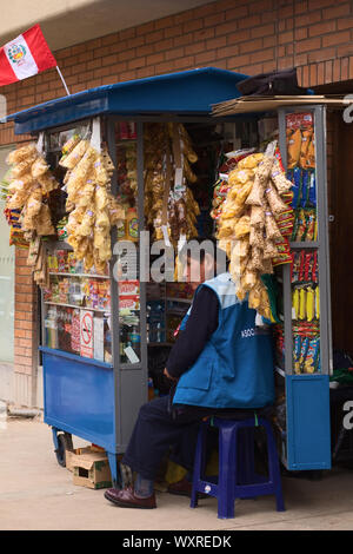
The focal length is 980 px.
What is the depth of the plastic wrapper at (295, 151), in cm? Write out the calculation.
Edges: (296, 129), (291, 168)
Actual size ≈ 22.5 cm
Apparent size = √((296 − 291)² + (168 − 129)²) = 39 px
Depth = focal length × actual size / apparent size = 980 × 22.5 / 39 = 565.4 cm
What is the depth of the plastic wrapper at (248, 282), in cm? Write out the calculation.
Edges: (252, 270), (243, 298)
Actual size ≈ 16.3 cm
Apparent size = √((252 − 243)² + (298 − 270)²) = 29 px
Depth = focal length × actual size / apparent size = 980 × 16.3 / 29 = 550.8 cm
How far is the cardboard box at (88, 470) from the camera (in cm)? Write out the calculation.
Edges: (66, 467), (110, 467)
Actual size ≈ 29.9 cm
Apparent size = 110 − 66 = 44 px
Depth = focal length × actual size / apparent size = 980 × 29.9 / 44 = 666.0 cm
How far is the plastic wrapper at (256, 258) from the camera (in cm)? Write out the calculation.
Edges: (255, 246), (255, 271)
Actual size ≈ 13.4 cm
Apparent size = 271 − 246 = 25 px
Depth = focal length × actual size / apparent size = 980 × 13.4 / 25 = 525.3 cm
